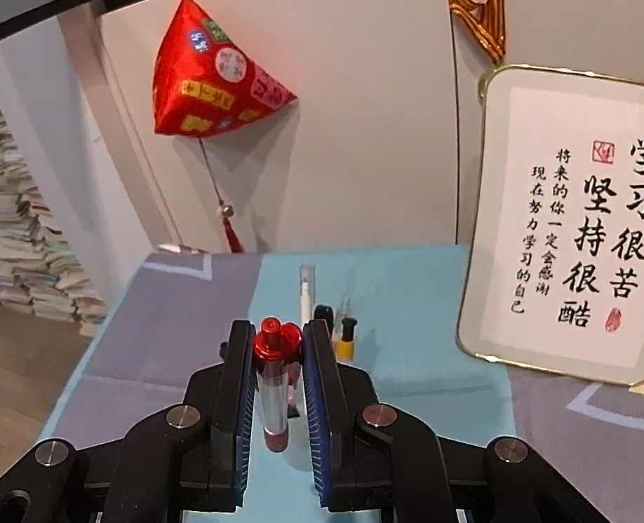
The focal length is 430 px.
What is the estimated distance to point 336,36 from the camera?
51.6 centimetres

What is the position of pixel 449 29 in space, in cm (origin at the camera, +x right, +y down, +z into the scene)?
(17.3, -29.4, 48.5)

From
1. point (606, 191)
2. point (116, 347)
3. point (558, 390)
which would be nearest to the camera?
point (606, 191)

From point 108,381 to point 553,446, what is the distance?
1.361 feet

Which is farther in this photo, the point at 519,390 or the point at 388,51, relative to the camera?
the point at 388,51

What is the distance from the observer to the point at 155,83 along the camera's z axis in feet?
1.560

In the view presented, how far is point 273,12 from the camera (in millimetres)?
503

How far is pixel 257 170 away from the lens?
0.686m

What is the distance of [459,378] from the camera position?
1.152 ft

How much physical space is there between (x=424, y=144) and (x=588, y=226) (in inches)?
14.03

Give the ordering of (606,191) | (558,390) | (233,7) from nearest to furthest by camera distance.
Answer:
(606,191) → (558,390) → (233,7)

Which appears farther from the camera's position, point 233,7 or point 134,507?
point 233,7

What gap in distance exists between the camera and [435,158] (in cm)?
62.1

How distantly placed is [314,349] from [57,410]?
39.5 cm

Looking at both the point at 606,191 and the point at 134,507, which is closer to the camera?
the point at 134,507

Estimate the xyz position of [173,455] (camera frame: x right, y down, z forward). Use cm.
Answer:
(-2.5, 3.5, 6.8)

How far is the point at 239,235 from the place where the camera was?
2.599 feet

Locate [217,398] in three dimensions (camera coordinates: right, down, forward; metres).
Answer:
(-0.021, 0.029, 0.086)

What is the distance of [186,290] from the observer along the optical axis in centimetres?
48.7

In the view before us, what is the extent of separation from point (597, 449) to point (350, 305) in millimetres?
276

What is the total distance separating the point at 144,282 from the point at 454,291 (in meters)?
0.365

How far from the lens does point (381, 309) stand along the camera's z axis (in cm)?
42.6

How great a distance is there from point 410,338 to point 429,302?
47mm
